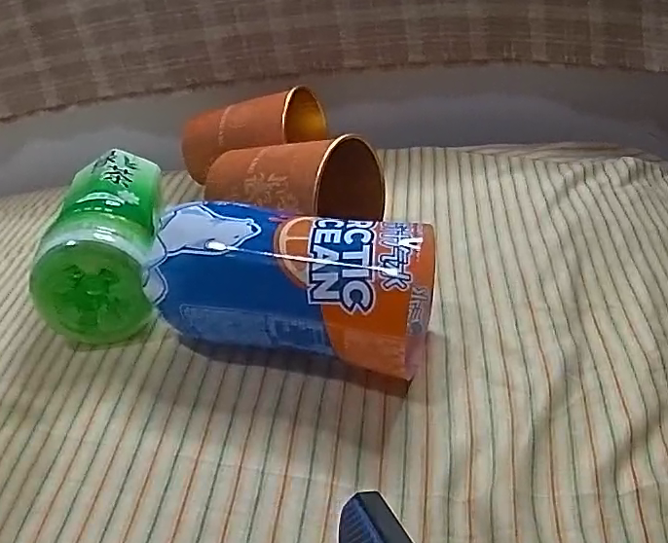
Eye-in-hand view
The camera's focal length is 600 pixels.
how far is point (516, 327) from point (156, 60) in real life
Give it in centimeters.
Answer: 32 cm
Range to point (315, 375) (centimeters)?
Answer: 27 cm
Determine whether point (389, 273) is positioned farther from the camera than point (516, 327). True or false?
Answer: False
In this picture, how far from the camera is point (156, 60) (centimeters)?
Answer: 42 cm
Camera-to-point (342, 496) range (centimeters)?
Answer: 21 cm
